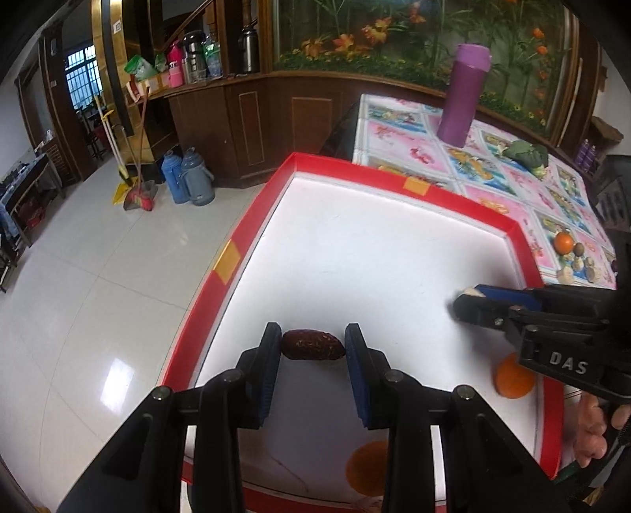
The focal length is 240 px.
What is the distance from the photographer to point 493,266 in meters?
0.189

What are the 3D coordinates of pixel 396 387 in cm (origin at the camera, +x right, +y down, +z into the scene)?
(2.6, 3.8, 6.7)

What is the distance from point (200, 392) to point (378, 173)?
8.78 inches

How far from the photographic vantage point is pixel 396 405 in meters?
0.062

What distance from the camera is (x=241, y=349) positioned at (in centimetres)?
13.5

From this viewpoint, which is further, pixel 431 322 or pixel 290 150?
pixel 290 150

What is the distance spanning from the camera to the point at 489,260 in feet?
0.634

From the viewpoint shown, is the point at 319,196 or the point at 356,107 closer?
the point at 319,196

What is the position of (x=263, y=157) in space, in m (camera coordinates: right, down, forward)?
(-0.320, -0.703, 1.427)

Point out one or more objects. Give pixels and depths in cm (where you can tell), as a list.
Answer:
- purple bottle (465, 95): 28.8 cm
- red-rimmed white tray (252, 233): 17.4 cm
- green vegetable (527, 152)
- dark red date (312, 345): 11.7 cm

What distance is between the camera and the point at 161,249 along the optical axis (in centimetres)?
121.9

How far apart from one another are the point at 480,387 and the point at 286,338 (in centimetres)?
13.6

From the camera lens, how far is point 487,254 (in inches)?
7.80

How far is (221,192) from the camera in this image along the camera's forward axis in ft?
4.948

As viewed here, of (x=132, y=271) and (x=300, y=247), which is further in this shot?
(x=132, y=271)

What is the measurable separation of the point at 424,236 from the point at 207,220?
4.557 ft

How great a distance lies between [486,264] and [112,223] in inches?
83.54

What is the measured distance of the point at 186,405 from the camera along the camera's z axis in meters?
0.062
